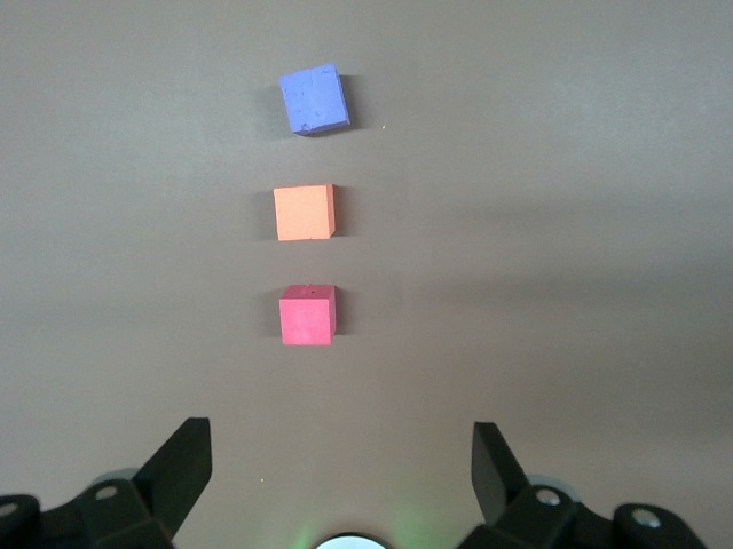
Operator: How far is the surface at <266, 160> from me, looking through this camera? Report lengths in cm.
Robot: 54.6 cm
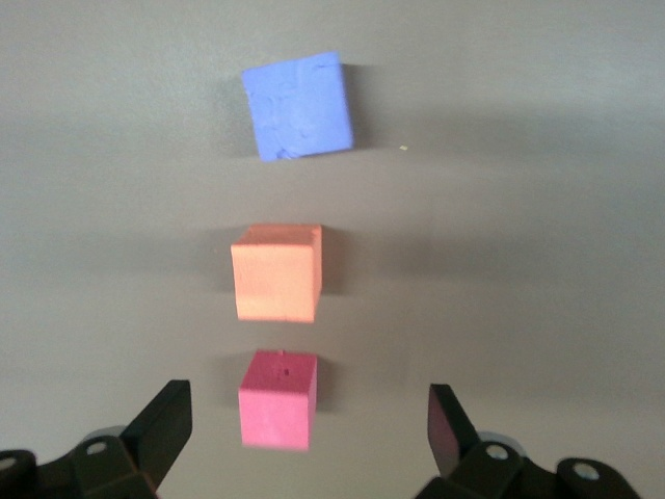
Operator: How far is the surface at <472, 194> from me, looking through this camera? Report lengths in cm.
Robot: 32.7 cm
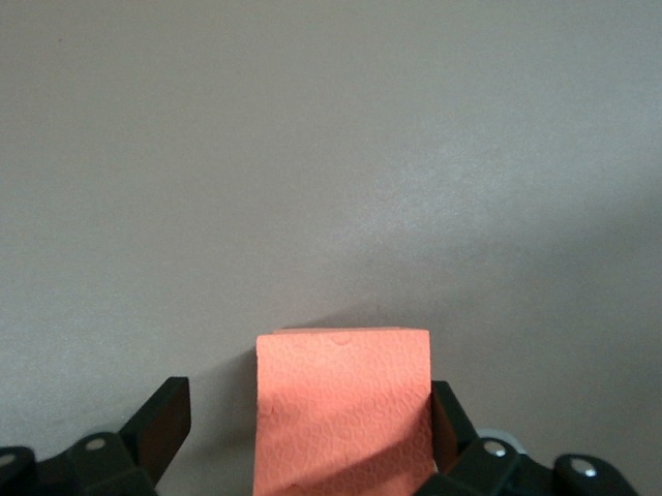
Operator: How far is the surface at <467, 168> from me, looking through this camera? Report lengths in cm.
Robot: 21.8 cm
